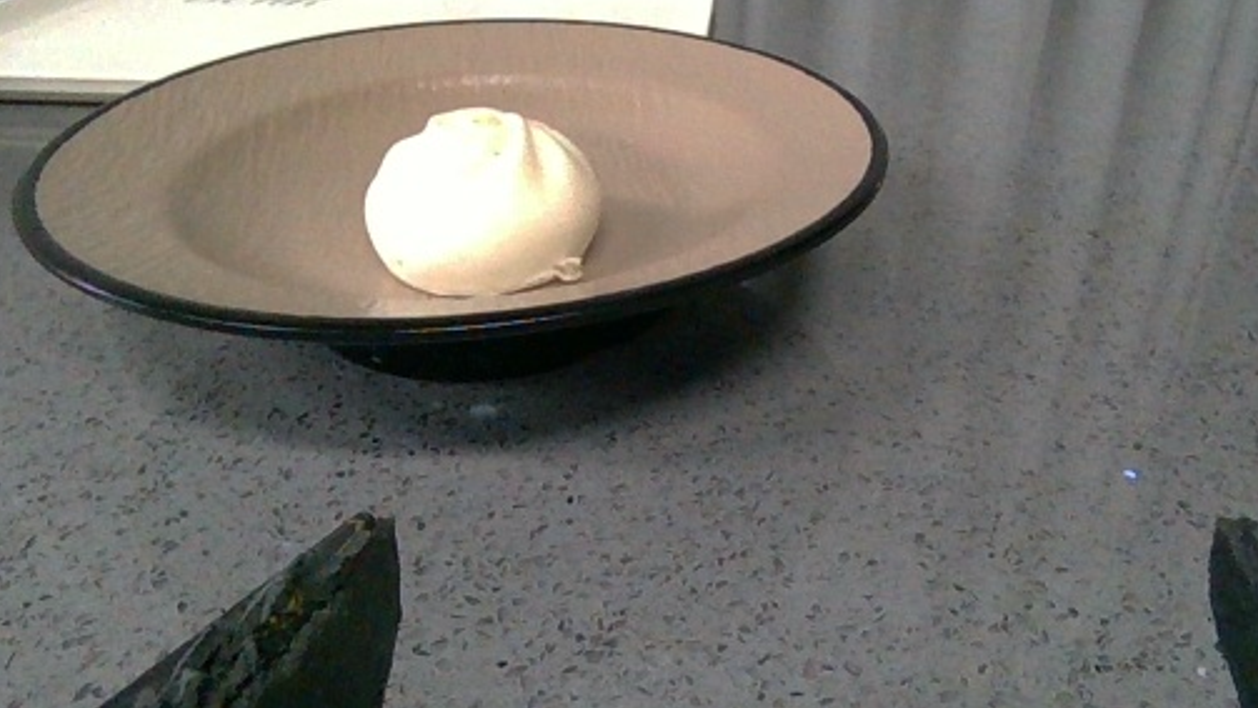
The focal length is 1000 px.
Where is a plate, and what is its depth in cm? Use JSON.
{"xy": [198, 203], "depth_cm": 26.1}
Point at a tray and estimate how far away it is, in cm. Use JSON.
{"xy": [98, 33], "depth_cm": 54.4}
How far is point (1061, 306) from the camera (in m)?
0.294
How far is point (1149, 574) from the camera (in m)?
0.199
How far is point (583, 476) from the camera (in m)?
0.221
